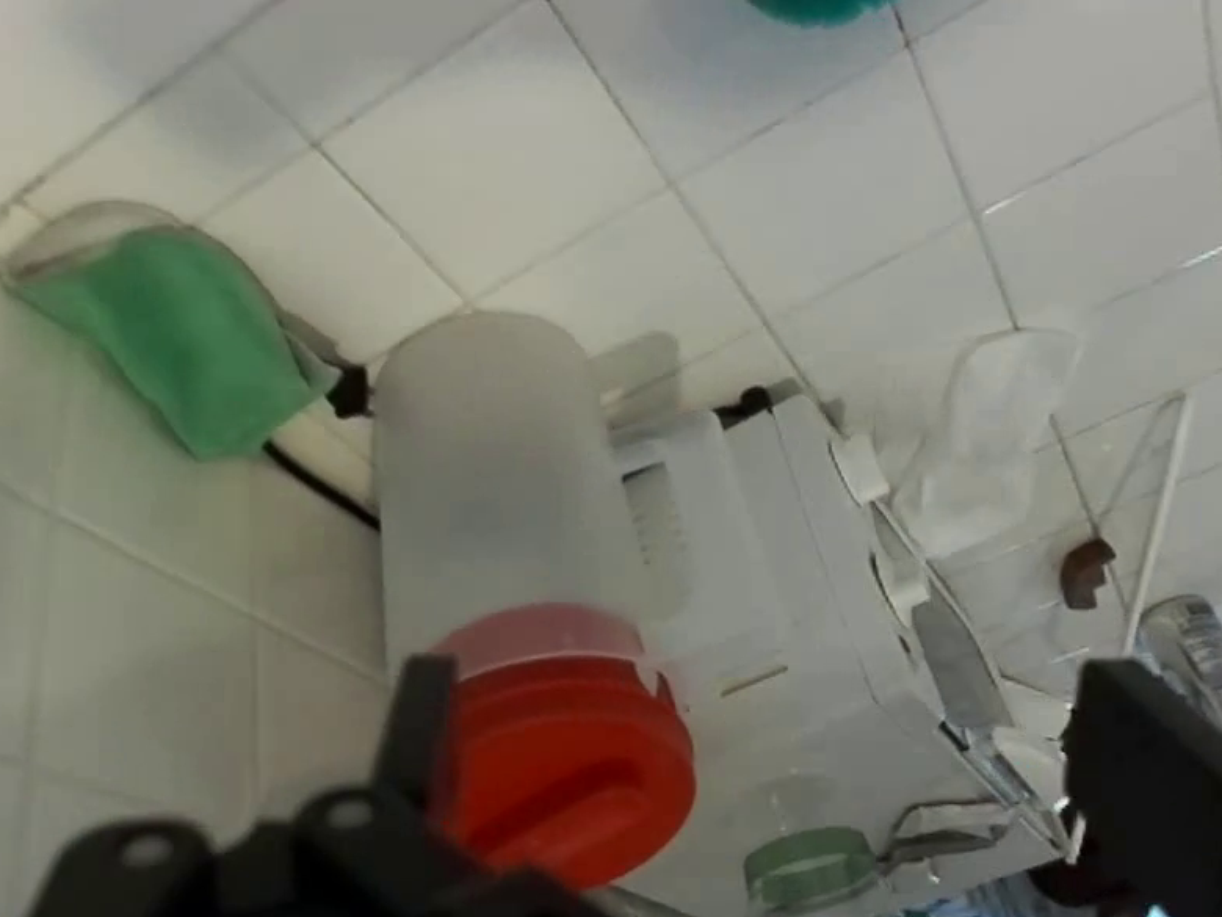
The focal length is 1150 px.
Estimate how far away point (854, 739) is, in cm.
54.3
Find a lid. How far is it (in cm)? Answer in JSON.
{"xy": [574, 773], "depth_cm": 43.5}
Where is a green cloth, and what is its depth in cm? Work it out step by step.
Pixel: (155, 295)
Edges: (96, 248), (286, 420)
Size in the image = √((286 − 96)² + (420 − 248)²) = 256 px
Actual size ≈ 10.6 cm
Distance from the camera = focal length × actual size / size in the image = 1150 × 10.6 / 256 = 47.6 cm
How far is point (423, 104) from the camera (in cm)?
45.1
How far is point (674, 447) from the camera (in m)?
0.504
